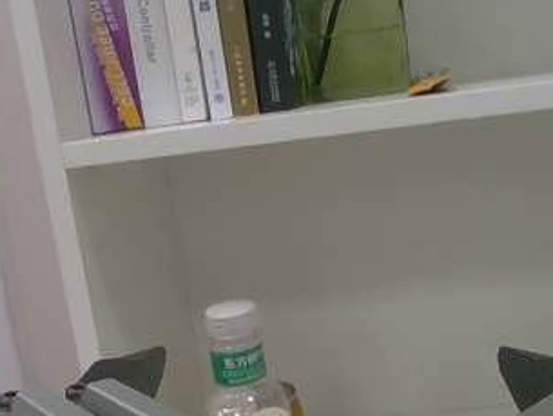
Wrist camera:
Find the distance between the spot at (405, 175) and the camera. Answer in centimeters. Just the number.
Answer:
71.7
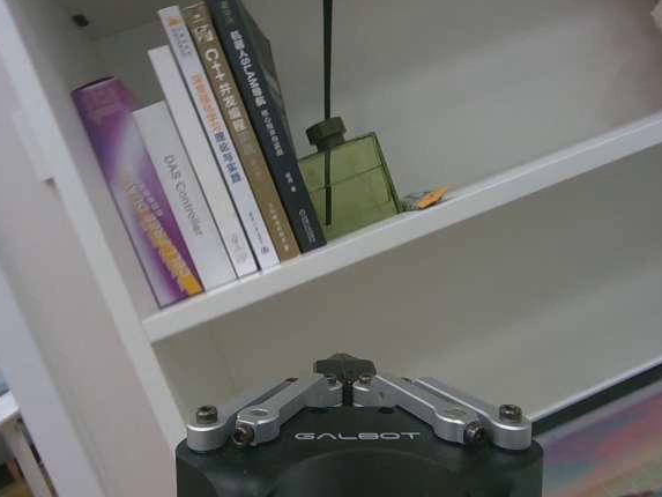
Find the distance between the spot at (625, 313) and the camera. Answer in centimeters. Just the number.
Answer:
65.5
